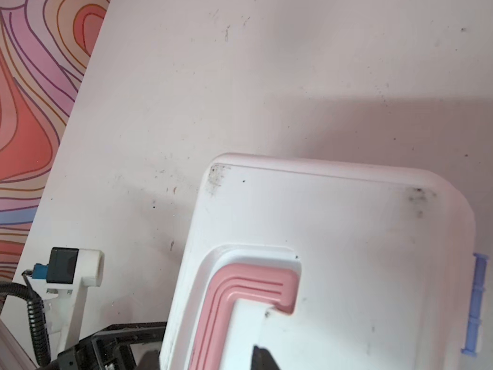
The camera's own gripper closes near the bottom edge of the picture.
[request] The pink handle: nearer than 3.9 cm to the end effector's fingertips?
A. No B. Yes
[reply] A. No
